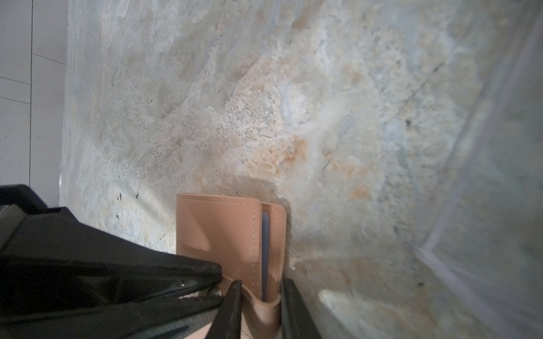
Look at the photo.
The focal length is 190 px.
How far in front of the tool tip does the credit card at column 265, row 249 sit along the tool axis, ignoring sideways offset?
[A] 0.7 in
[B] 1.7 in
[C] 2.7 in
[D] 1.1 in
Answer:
A
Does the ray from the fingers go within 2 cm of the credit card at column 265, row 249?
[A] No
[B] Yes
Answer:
B
